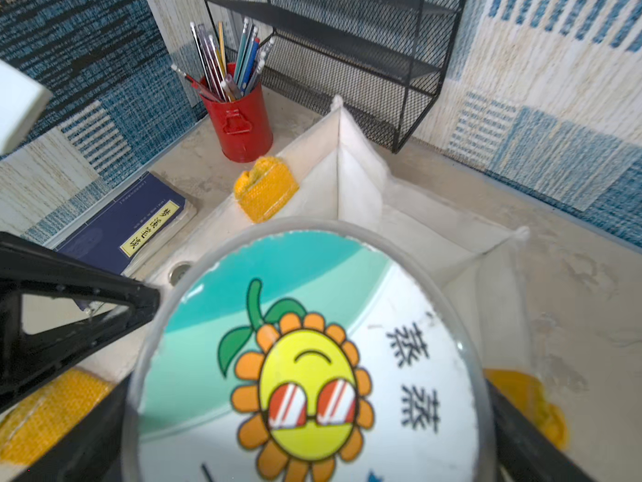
How far the fingers are from the red pencil cup located at 238,122?
(1) 751 mm (2) 426 mm
Answer: 2
Relative to the TCP, is the blue book located at 138,225 off to the right?
(1) No (2) Yes
Answer: 1
The blue book located at 138,225 — how far ahead of the fingertips along the approach axis?
(1) 732 mm (2) 337 mm
Answer: 2
